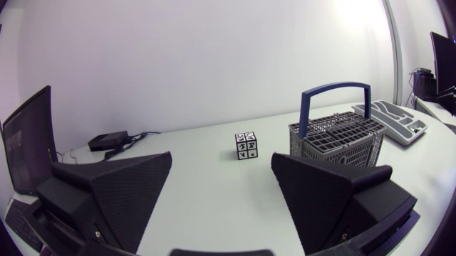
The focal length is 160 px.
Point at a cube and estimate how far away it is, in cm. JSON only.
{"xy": [246, 138], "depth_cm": 46.8}
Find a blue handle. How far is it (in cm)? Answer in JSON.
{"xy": [315, 91], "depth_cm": 25.4}
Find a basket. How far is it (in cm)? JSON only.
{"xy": [340, 137], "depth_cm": 25.6}
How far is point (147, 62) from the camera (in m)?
0.719
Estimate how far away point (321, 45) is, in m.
0.697
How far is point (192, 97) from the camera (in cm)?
77.5
